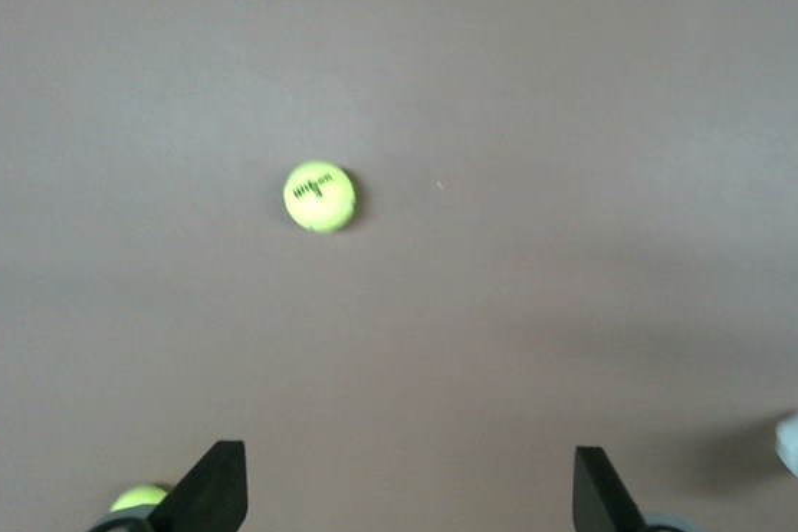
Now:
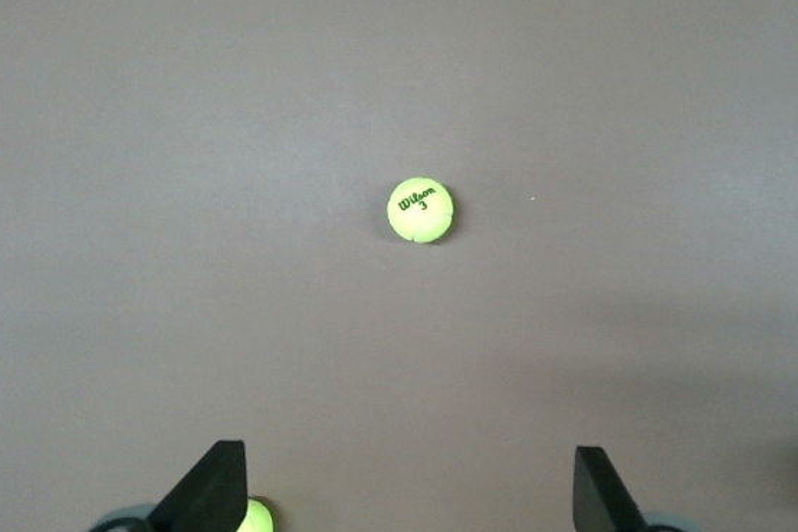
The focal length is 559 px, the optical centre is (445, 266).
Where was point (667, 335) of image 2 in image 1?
[574, 326]
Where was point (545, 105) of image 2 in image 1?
[454, 86]
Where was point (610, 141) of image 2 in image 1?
[520, 126]
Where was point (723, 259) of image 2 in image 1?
[632, 251]
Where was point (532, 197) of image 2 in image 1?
[439, 183]
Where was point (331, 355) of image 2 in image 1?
[232, 343]
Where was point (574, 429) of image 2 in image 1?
[480, 418]
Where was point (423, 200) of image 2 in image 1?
[318, 188]
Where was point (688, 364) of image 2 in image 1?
[593, 355]
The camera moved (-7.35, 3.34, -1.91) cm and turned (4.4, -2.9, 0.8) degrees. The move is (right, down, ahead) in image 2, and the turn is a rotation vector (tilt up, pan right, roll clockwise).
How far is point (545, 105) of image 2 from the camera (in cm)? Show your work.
In image 1: (454, 86)
Lens distortion: small
Without the rotation = (454, 86) rotated by (-4.4, 2.9, -0.8) degrees = (480, 132)
Disparity in x = 480 - 545 = -65 px
Pixels from centre = 480 - 445 = 35 px
Depth = (focal length * move right - pixels from centre * move ahead) / disparity = (559 * (-7.35) - 35 * (-1.91)) / (-65) = (-4108.65 - (-66.85)) / (-65) = -4041.8 / (-65) = 62.2 cm
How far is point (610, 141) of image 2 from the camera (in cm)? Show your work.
In image 1: (520, 126)
Lens distortion: small
Without the rotation = (520, 126) rotated by (-4.4, 2.9, -0.8) degrees = (546, 169)
Disparity in x = 546 - 610 = -64 px
Pixels from centre = 546 - 445 = 101 px
Depth = (focal length * move right - pixels from centre * move ahead) / disparity = (559 * (-7.35) - 101 * (-1.91)) / (-64) = (-4108.65 - (-192.91)) / (-64) = -3915.74 / (-64) = 61.2 cm
